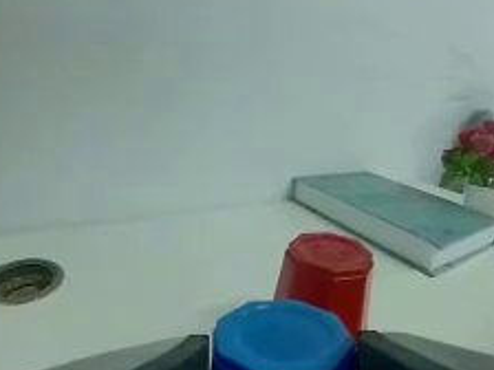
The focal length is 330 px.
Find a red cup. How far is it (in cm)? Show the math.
Location: (325, 271)
Edge pixels: (282, 263), (370, 293)
Size in the image = sqrt((370 - 282)^2 + (293 - 263)^2) = 93 px
Real size ≈ 4.9 cm
Distance from the camera = focal length * real size / size in the image = 330 * 4.9 / 93 = 17.4 cm
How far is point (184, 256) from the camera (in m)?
0.304
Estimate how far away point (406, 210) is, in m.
0.402
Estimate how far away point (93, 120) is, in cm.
31.4
